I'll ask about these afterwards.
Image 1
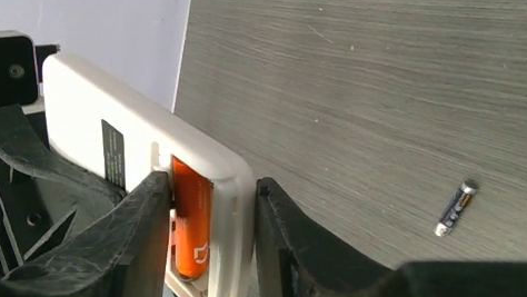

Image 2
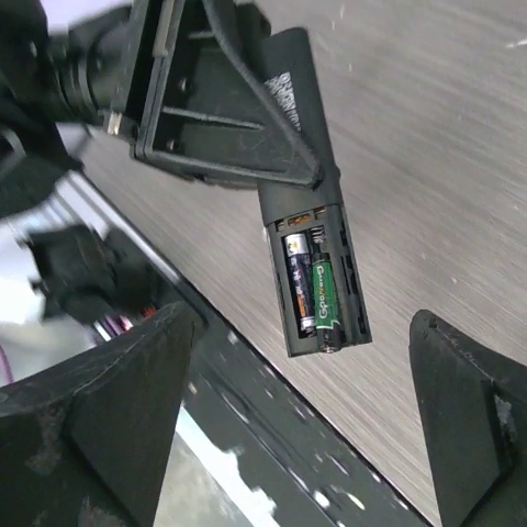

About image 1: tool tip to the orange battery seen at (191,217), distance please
1.5cm
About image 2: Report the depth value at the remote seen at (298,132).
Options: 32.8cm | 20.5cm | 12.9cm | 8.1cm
20.5cm
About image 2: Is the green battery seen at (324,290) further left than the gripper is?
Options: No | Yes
No
